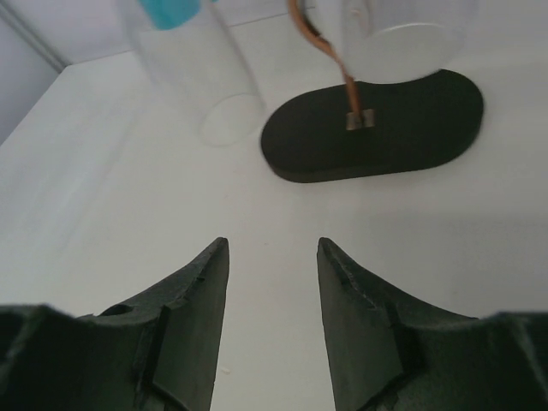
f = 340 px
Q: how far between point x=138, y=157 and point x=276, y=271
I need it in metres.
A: Somewhere around 0.290 metres.
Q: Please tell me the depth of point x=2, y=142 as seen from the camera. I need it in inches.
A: It's about 28.7 inches away.
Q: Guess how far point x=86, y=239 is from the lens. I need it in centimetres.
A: 41.6 centimetres.
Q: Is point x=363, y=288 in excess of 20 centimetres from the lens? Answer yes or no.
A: no
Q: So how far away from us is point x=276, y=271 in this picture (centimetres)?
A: 29.8 centimetres.
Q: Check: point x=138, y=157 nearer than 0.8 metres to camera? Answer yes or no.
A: yes
